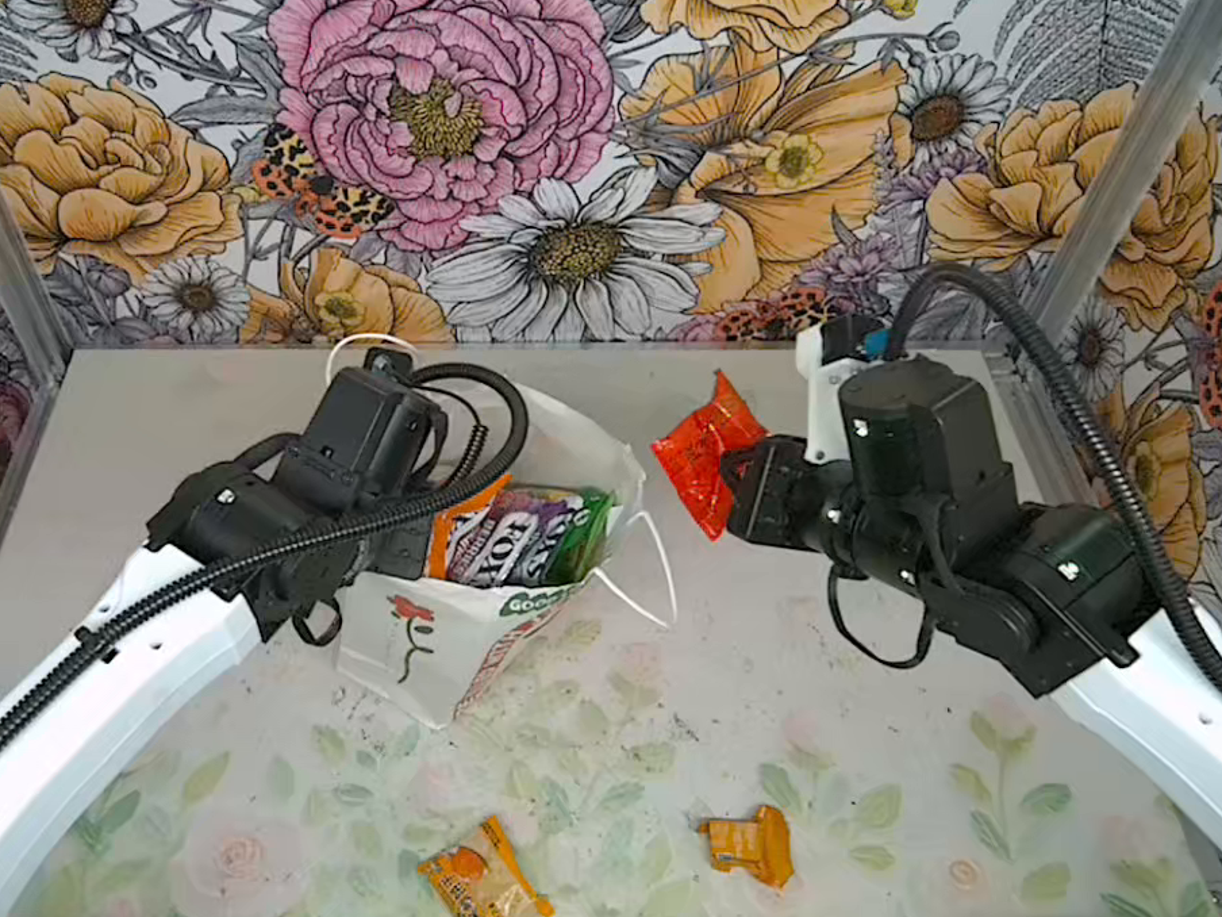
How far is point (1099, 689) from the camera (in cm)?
46.0
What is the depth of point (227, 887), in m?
0.840
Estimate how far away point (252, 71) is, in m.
0.991
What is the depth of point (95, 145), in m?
1.049
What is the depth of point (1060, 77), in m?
1.012
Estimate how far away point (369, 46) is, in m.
0.971
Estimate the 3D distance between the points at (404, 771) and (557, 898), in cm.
16.9
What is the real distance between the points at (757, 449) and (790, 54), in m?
0.546
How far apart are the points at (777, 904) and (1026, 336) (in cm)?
57.4
